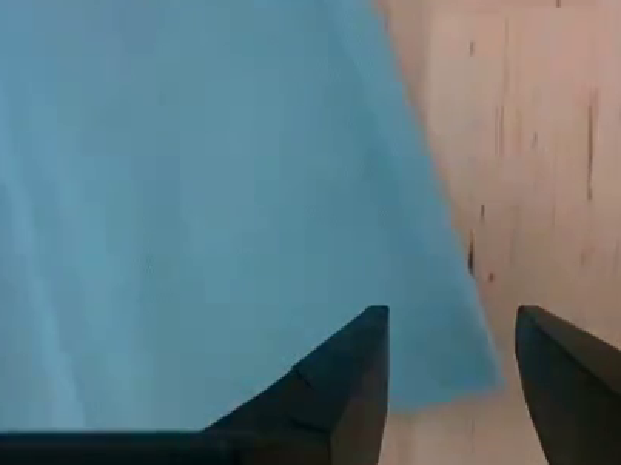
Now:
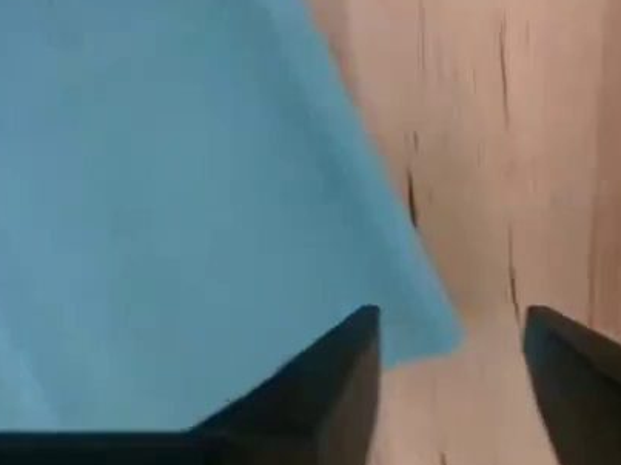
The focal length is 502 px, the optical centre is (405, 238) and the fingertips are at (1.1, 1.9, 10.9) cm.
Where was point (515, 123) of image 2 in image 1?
[597, 200]
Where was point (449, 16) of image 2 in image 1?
[535, 88]
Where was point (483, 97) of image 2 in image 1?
[563, 173]
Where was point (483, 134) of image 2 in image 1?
[560, 208]
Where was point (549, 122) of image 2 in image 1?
out of view
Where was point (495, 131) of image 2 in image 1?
[575, 206]
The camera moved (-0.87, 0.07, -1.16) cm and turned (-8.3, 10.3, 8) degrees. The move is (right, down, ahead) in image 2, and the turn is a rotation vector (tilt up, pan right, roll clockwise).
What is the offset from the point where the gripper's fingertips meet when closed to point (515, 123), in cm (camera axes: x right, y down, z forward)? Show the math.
Match in image 1: (597, 200)
Lens distortion: small
Corrected for the turn = (597, 200) rotated by (8.3, -10.3, -8) degrees = (491, 110)
Shift in x = 491 - 515 = -24 px
Pixels from centre = 491 - 405 = 86 px
Depth = (focal length * move right - pixels from centre * move ahead) / shift = (502 * (-0.87) - 86 * (-1.16)) / (-24) = (-436.74 - (-99.76)) / (-24) = -336.98 / (-24) = 14.0 cm
Right of the camera = (x - centre x) * depth / focal length = (515 - 405) * 14.0 / 502 = 3.1 cm
Down from the camera = (y - centre y) * depth / focal length = (123 - 238) * 14.0 / 502 = -3.2 cm
From the fingertips = (right, down, depth) - fingertips = (3.1, -3.2, 14.0) - (1.1, 1.9, 10.9) = (2.0, -5.1, 3.1) cm
Between the fingers? no
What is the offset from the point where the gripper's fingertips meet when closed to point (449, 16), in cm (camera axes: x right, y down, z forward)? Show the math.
Match in image 1: (535, 88)
Lens distortion: small
Corrected for the turn = (535, 88) rotated by (8.3, -10.3, -8) degrees = (419, -1)
Shift in x = 419 - 449 = -30 px
Pixels from centre = 419 - 405 = 14 px
Depth = (focal length * move right - pixels from centre * move ahead) / shift = (502 * (-0.87) - 14 * (-1.16)) / (-30) = (-436.74 - (-16.24)) / (-30) = -420.5 / (-30) = 14.0 cm
Right of the camera = (x - centre x) * depth / focal length = (449 - 405) * 14.0 / 502 = 1.2 cm
Down from the camera = (y - centre y) * depth / focal length = (16 - 238) * 14.0 / 502 = -6.2 cm
From the fingertips = (right, down, depth) - fingertips = (1.2, -6.2, 14.0) - (1.1, 1.9, 10.9) = (0.1, -8.1, 3.1) cm
Between the fingers? no
